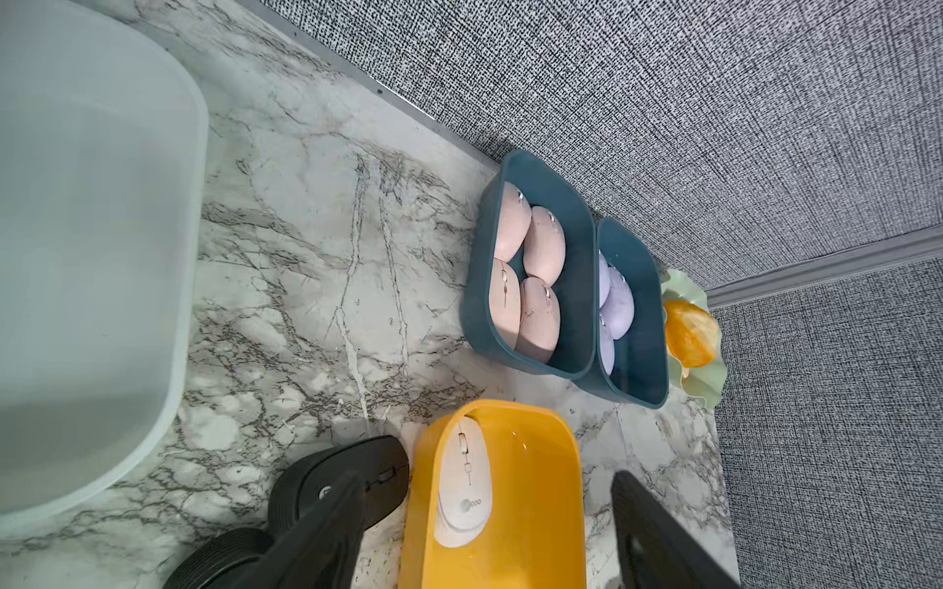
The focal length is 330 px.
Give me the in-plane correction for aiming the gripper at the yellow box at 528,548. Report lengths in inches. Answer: Right by 1.8 inches and down by 10.4 inches.
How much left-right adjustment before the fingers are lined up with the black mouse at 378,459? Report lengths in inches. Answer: Left by 3.1 inches.
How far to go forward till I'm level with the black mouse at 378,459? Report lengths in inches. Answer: 4.3 inches.
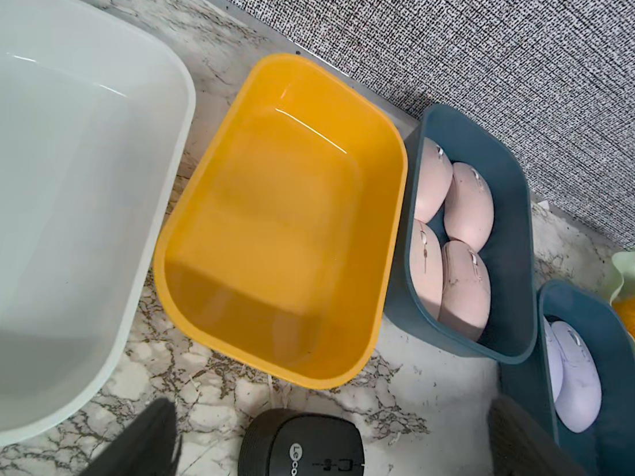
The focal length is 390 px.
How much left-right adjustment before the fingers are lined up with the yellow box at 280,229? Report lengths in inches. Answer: Left by 1.5 inches.
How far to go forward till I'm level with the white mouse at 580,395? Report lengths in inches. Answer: 8.2 inches.
